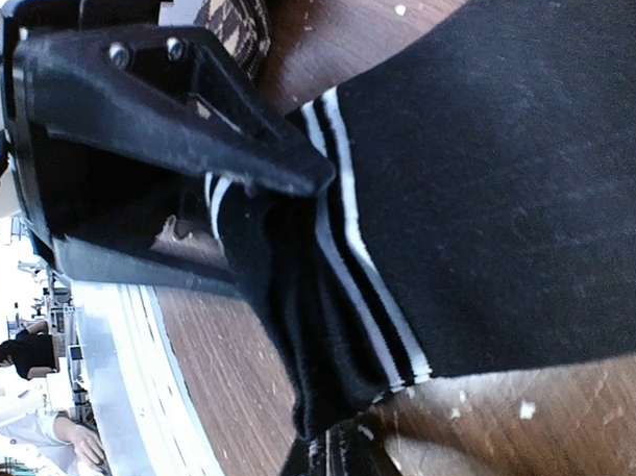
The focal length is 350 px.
In this image, which is closer: the surface at (506, 231) or the surface at (106, 305)? Answer: the surface at (506, 231)
From the surface at (414, 352), how far is the surface at (394, 457), in cm? Answer: around 3.4 cm
From this vantage point, how far off is the surface at (394, 457), in cm? Answer: around 8.1 cm
Judging from the image, how far is the surface at (326, 319) from the surface at (197, 99), in cm? Answer: around 8.2 cm
